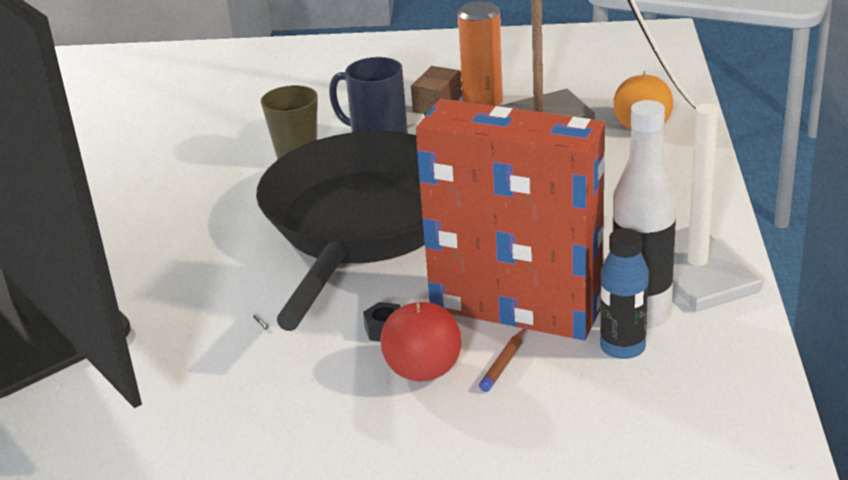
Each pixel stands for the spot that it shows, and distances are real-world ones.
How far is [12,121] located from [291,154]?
499mm

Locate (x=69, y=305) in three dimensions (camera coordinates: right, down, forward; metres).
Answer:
(-0.317, 0.058, 1.161)

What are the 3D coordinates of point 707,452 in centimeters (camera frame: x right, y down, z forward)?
(24.8, 18.6, 113.8)

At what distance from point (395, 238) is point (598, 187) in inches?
10.04

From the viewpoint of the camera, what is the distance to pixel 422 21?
3535mm

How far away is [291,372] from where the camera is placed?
1268 millimetres

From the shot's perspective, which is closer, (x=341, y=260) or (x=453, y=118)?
(x=453, y=118)

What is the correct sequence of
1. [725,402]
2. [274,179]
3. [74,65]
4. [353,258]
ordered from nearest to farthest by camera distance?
[725,402] < [353,258] < [274,179] < [74,65]

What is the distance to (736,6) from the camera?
7.842ft

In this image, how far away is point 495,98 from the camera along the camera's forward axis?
167.7 centimetres

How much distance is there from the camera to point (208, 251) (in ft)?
4.78

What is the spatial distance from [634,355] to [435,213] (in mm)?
236

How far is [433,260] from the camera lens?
1.30m

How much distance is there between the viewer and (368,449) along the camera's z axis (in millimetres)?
1170

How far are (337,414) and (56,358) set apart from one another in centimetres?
30.0

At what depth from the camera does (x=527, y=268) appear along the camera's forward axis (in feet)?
4.12

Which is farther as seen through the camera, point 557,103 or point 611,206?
point 557,103

